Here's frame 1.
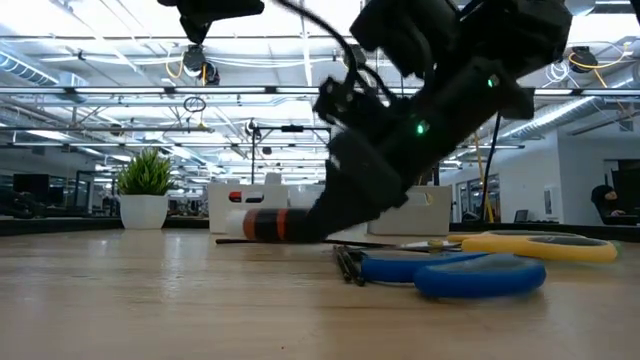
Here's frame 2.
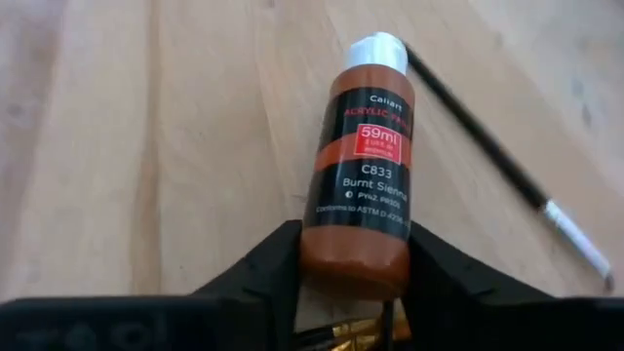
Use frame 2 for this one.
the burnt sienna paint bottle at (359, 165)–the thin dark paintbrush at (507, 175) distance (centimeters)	8.3
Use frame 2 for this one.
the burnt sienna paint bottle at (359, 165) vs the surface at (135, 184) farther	surface at (135, 184)
